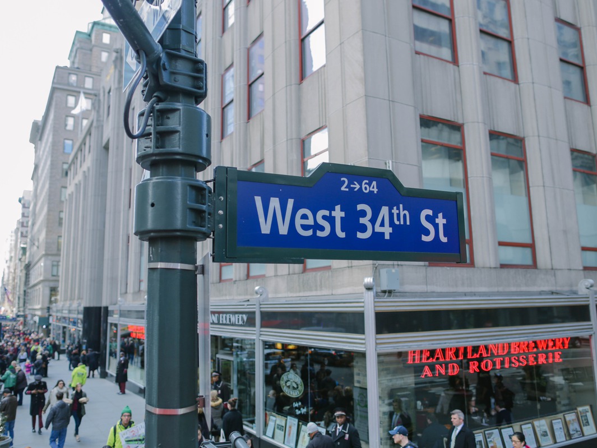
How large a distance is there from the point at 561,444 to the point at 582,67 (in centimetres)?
1091

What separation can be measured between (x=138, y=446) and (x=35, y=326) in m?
81.3

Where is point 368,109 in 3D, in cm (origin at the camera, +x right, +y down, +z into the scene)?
(150, -246, 1076)

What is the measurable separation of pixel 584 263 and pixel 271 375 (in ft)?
29.8

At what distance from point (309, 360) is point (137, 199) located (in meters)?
10.1

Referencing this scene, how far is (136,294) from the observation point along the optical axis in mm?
26471

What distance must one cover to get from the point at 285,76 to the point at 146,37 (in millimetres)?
12010

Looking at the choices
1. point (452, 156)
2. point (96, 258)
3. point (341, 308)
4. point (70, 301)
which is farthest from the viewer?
point (70, 301)

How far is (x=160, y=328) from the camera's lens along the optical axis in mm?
2403

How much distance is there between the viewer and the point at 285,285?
13295mm

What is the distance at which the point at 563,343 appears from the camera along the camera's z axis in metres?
12.5

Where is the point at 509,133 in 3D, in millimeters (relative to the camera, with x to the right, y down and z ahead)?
(5542, -2388, 13172)

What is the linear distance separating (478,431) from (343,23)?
967cm

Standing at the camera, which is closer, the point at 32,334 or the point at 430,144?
the point at 430,144

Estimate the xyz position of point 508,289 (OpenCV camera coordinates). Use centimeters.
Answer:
(504, 156, 1202)

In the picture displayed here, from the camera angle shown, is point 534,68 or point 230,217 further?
point 534,68

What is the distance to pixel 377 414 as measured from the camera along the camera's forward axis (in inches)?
371

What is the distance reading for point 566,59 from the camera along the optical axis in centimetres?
1496

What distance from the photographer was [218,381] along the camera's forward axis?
1538cm

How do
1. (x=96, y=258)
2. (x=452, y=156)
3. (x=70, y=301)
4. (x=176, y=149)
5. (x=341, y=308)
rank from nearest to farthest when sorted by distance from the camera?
1. (x=176, y=149)
2. (x=341, y=308)
3. (x=452, y=156)
4. (x=96, y=258)
5. (x=70, y=301)

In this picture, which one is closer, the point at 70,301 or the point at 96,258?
the point at 96,258

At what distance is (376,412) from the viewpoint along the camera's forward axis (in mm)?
9419

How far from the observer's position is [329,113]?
39.6 ft
